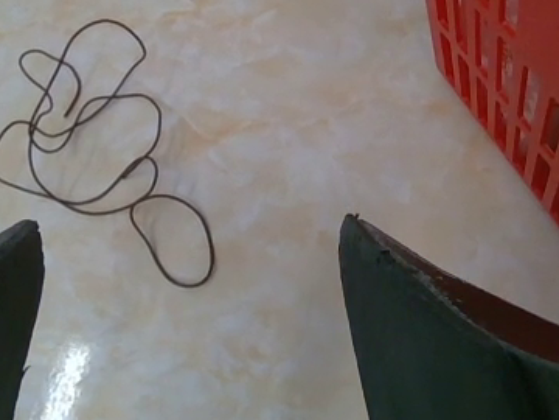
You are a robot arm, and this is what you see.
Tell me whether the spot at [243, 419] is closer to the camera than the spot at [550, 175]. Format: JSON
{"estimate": false}
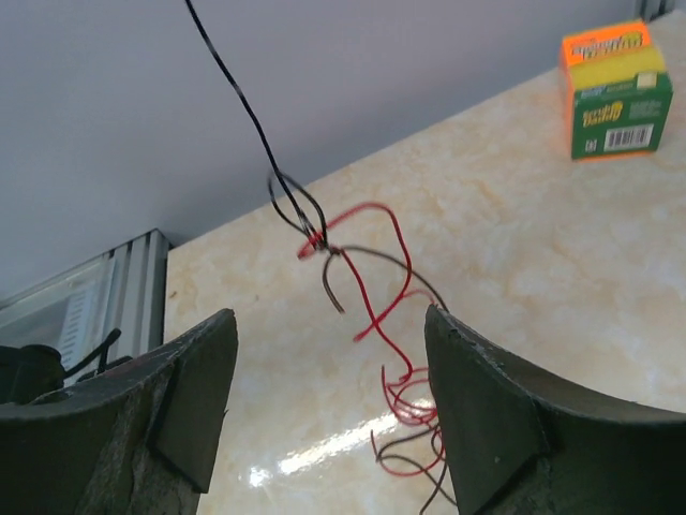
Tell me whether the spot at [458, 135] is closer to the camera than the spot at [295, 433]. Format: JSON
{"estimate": false}
